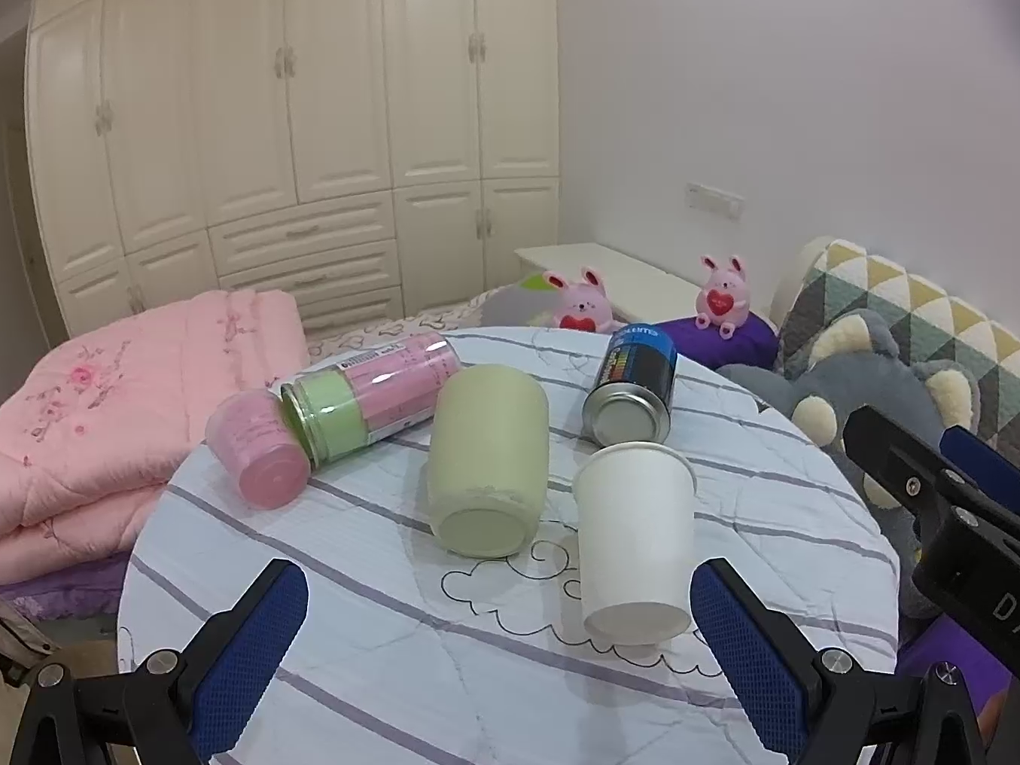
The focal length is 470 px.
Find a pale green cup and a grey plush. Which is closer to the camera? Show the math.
Pale green cup: pixel (487, 468), depth ≈ 24.2 cm
Grey plush: pixel (872, 377), depth ≈ 59.7 cm
Depths: 24.2 < 59.7
Closer: pale green cup
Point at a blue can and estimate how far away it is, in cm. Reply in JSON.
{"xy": [628, 400], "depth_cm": 30.7}
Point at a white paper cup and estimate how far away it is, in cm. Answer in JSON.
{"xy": [633, 492], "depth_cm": 21.6}
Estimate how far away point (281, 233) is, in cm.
159.1
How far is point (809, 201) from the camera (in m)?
0.883
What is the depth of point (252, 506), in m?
0.293
